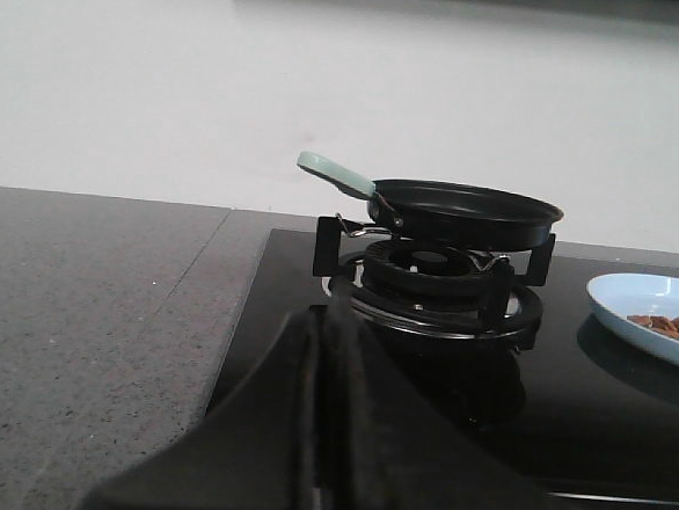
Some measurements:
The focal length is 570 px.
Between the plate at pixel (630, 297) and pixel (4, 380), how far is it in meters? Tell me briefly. roughly 0.488 m
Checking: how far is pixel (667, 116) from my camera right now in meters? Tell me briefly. I'd estimate 0.723 m.
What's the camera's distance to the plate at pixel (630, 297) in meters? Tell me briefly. It's about 0.517 m away.
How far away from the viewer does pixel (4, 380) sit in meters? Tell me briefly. 0.316 m or so.
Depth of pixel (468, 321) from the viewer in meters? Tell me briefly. It's 0.417 m away.
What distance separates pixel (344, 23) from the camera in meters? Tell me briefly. Roughly 0.672 m.
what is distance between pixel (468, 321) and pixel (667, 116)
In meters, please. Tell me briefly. That's roughly 0.497 m.
